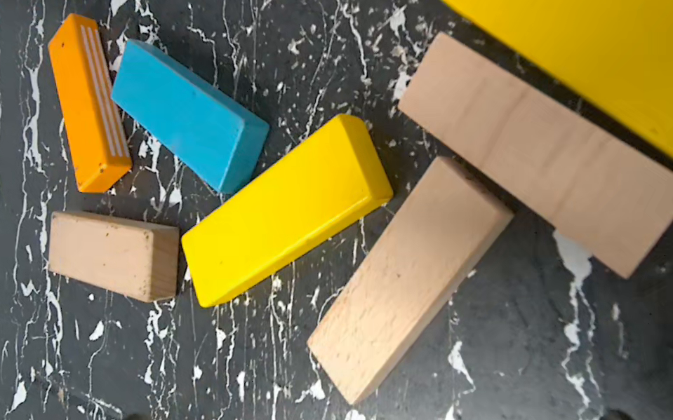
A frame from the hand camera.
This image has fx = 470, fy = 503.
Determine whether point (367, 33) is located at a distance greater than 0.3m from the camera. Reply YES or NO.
NO
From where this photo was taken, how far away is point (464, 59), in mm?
128mm
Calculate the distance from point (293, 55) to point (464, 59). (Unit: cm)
8.0cm
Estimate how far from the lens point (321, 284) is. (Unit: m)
0.179m
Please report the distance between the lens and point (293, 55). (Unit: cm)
18.5cm
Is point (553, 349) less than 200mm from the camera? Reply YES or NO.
YES
